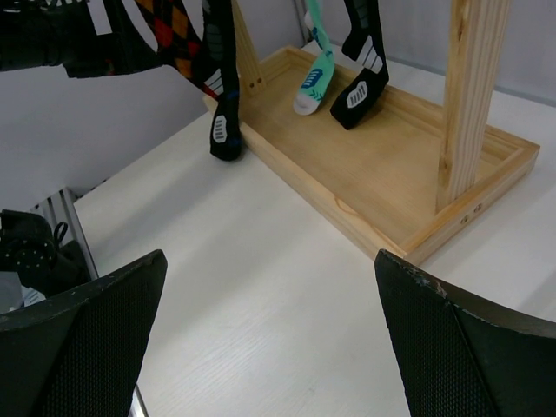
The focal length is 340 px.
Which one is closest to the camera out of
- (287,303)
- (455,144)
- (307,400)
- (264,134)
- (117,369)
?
(117,369)

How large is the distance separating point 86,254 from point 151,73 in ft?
1.38

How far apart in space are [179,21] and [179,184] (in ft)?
0.92

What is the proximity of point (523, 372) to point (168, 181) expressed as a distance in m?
0.67

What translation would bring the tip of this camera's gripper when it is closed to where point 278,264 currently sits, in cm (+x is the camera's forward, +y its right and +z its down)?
(32.8, 0.4, 5.4)

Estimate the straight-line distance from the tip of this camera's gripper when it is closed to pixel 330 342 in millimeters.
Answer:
280

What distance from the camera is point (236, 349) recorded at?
1.367 feet

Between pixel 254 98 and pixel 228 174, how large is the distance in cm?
23.1

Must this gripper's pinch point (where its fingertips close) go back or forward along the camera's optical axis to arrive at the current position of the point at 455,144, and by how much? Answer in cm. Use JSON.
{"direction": "forward", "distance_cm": 17.9}

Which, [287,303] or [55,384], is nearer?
[55,384]

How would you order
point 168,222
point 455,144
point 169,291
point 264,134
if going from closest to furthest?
point 455,144, point 169,291, point 168,222, point 264,134

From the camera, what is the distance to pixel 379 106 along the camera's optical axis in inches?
23.99

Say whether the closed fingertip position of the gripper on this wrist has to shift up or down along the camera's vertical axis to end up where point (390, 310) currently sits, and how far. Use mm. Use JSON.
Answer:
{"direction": "down", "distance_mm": 18}

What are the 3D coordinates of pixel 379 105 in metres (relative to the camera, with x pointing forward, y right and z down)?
(0.609, 0.182, -0.190)

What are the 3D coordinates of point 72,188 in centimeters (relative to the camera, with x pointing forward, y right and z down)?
(79.0, -48.1, -5.2)

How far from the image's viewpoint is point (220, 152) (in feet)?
2.12

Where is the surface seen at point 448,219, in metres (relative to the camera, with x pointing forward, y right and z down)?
(0.385, 0.194, 0.009)

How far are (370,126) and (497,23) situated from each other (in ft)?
1.10

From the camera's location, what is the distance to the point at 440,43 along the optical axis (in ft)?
2.05

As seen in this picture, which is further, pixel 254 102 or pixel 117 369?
pixel 254 102

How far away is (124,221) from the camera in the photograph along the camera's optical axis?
0.64 m

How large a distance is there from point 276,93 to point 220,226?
358mm

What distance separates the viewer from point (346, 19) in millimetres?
782

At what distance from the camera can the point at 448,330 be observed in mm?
89

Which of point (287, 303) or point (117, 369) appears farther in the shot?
point (287, 303)

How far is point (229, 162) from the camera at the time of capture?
654mm

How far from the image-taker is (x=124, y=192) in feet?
2.28
